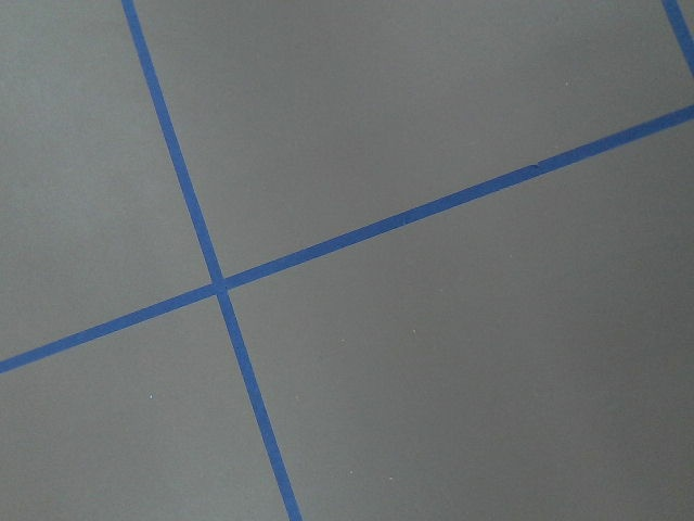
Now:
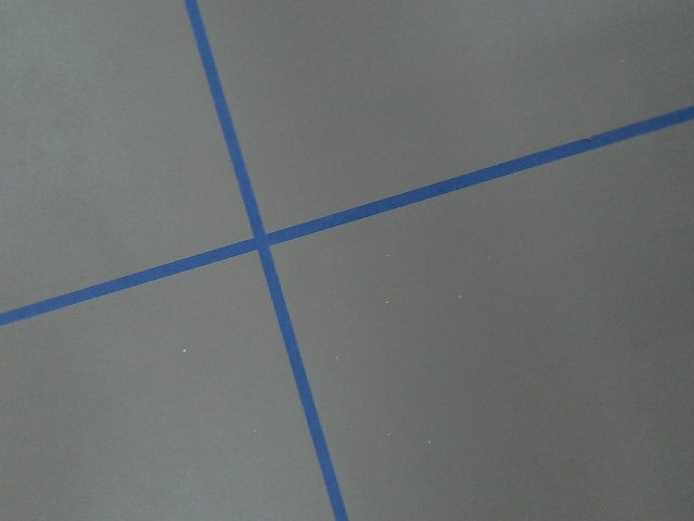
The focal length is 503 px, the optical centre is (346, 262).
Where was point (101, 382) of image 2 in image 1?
[76, 430]
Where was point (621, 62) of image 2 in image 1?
[566, 84]
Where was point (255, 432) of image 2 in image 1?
[222, 475]
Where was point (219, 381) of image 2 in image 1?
[185, 425]
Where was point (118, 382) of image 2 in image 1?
[92, 429]
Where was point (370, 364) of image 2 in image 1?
[330, 403]
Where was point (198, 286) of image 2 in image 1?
[162, 332]
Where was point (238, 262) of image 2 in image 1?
[197, 307]
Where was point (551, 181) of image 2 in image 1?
[500, 210]
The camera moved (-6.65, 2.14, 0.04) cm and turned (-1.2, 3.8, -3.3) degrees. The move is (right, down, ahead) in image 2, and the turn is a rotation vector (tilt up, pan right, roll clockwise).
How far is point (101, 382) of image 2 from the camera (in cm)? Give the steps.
Same point in image 1: (76, 430)
Lens distortion: small
Without the rotation = (76, 430) rotated by (1.2, -3.8, 3.3) degrees = (24, 408)
Parallax in x = 24 - 101 = -77 px
Pixels from centre = 24 - 346 = -322 px
Depth = (focal length · move right - pixels from centre · move ahead) / parallax = (503 · (-6.65) - (-322) · 0.04) / (-77) = (-3344.95 - (-12.88)) / (-77) = -3332.07 / (-77) = 43.3 cm
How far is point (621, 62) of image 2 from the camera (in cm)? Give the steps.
Same point in image 1: (566, 84)
Lens distortion: small
Without the rotation = (566, 84) rotated by (1.2, -3.8, 3.3) degrees = (539, 89)
Parallax in x = 539 - 621 = -82 px
Pixels from centre = 539 - 346 = 193 px
Depth = (focal length · move right - pixels from centre · move ahead) / parallax = (503 · (-6.65) - 193 · 0.04) / (-82) = (-3344.95 - 7.72) / (-82) = -3352.67 / (-82) = 40.9 cm
